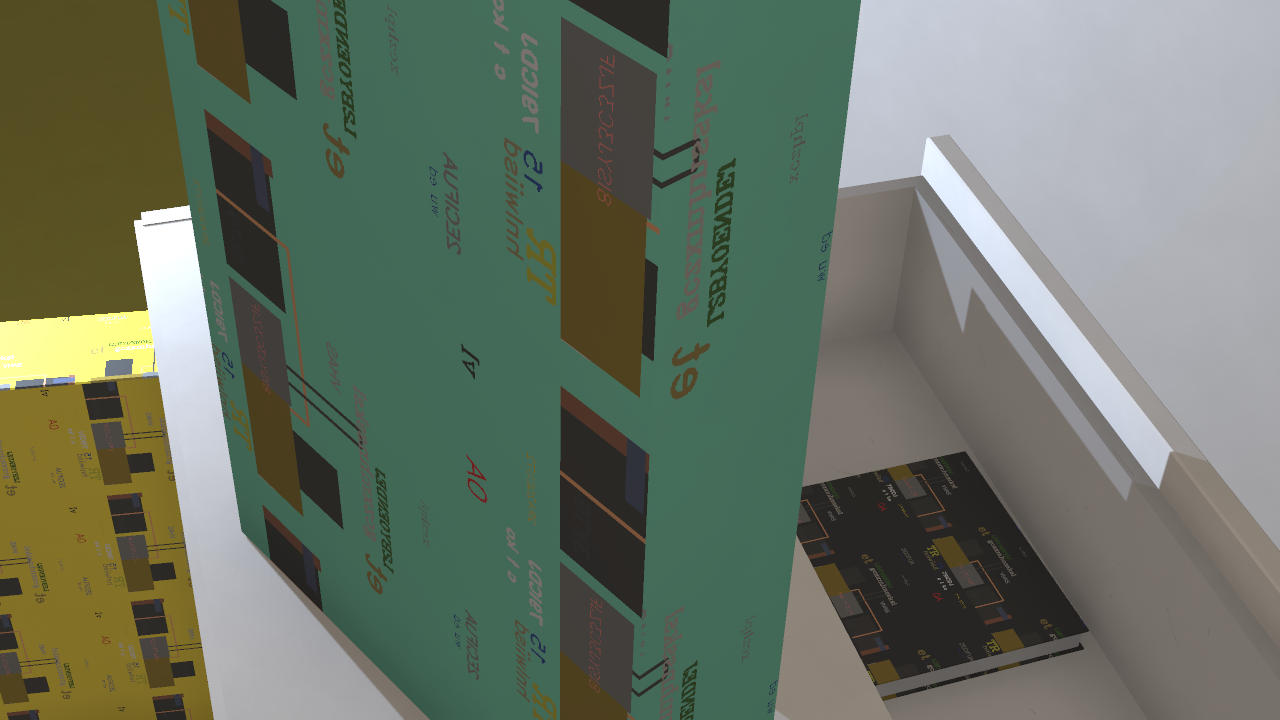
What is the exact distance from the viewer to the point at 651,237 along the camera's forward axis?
36.7 centimetres

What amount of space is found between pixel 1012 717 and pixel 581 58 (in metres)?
0.463

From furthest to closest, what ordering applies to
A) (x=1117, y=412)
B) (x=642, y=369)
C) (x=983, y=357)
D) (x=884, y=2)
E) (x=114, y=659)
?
(x=884, y=2) > (x=114, y=659) > (x=983, y=357) > (x=1117, y=412) > (x=642, y=369)

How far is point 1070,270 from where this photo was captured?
115.5 cm

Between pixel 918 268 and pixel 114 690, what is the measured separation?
50.5 centimetres

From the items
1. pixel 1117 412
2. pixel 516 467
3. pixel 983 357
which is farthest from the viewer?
pixel 983 357

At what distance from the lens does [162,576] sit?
3.142 ft

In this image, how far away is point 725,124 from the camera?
36.1cm

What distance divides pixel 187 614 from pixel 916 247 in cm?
44.0

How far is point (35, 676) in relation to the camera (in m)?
0.990

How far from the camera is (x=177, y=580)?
0.962 metres

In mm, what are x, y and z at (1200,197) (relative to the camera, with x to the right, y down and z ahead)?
(329, -96, 1055)

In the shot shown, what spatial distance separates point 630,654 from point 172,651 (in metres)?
0.609

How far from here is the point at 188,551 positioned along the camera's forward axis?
2.064 feet

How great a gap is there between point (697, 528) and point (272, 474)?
0.672ft

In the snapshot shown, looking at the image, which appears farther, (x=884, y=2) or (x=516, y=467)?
(x=884, y=2)

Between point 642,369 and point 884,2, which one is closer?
point 642,369

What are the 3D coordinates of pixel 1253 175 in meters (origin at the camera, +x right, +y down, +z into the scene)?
(0.349, -0.105, 1.022)

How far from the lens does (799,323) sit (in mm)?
419

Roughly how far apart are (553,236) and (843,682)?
25.3cm

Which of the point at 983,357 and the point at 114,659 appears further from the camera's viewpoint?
the point at 114,659

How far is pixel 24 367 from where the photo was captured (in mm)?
873

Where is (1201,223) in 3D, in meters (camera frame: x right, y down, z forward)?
(0.332, -0.081, 1.063)
